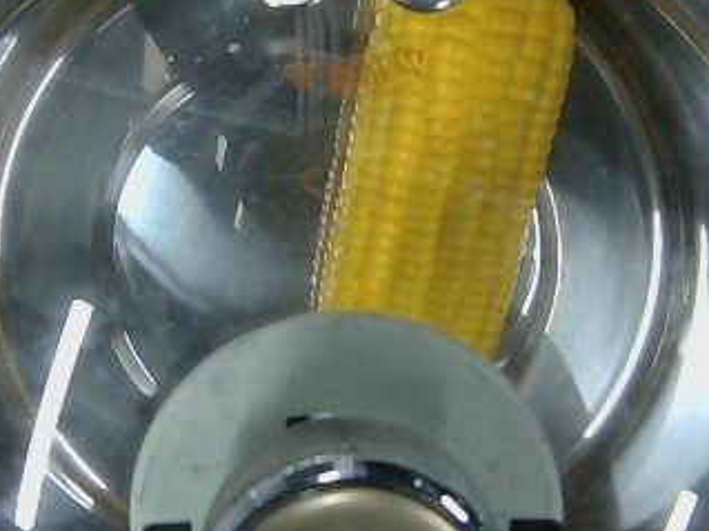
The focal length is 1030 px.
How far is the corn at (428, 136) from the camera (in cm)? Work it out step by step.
Actual size ≈ 4.8 cm
Endpoints: (346, 117), (543, 164)
Apparent size = √((543 − 346)² + (164 − 117)²) = 203 px
Depth = focal length × actual size / apparent size = 1030 × 4.8 / 203 = 24.4 cm
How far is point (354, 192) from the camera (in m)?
0.253
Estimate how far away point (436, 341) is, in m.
0.169
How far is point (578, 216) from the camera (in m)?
0.278
